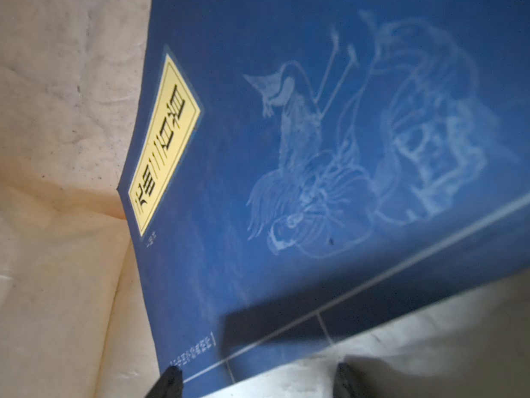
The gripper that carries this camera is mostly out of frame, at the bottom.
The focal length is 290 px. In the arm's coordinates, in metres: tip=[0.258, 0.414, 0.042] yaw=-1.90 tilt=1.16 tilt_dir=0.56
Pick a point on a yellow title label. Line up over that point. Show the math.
Yellow title label: pixel (166, 146)
Spot straight below the gripper: (302, 371)
Gap right in the picture ≈ -0.037 m
Gap up in the picture ≈ 0.084 m
Picture right, in the arm's axes = (cos(yaw), sin(yaw)) = (cos(-1.90), sin(-1.90)) = (-0.323, -0.946)
Picture up, in the arm's axes = (-sin(yaw), cos(yaw)) = (0.946, -0.323)
Move = gap right · picture right + gap up · picture up = -0.037 · (-0.323, -0.946) + 0.084 · (0.946, -0.323) = (0.091, 0.008) m
Goal = tip + move = (0.258, 0.414) + (0.091, 0.008) = (0.349, 0.422) m
Length of the move = √(0.091² + 0.008²) = 0.091 m
Lined up before moving (within 0.02 m)? 0.091 ≥ 0.02, so no
